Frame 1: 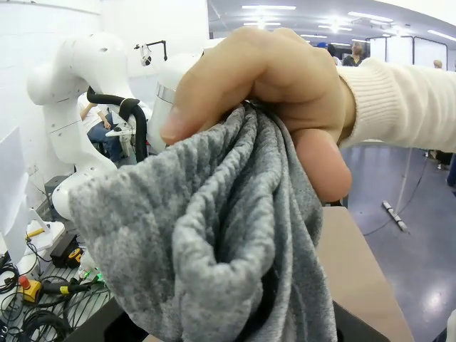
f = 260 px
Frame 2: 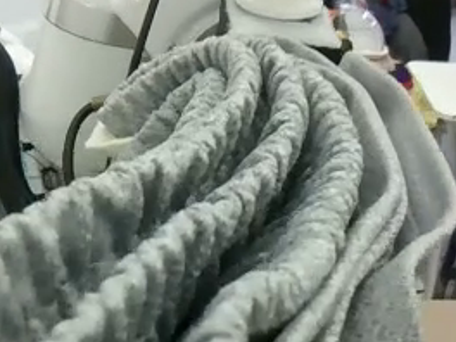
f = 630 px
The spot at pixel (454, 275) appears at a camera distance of 6.5 feet.
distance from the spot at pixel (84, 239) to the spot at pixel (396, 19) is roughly 12.8 feet
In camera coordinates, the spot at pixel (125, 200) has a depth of 0.3 feet.
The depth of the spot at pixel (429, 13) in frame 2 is 12.7 feet.
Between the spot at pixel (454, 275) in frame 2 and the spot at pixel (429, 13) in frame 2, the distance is 7.9 feet.
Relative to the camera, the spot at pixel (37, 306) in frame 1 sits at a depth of 2.1 feet.
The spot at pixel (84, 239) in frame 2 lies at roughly 0.3 feet from the camera.
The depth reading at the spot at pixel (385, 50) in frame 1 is 15.0 feet.
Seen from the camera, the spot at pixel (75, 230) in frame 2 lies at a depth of 0.3 feet.
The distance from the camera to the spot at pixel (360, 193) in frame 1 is 8.5 feet.
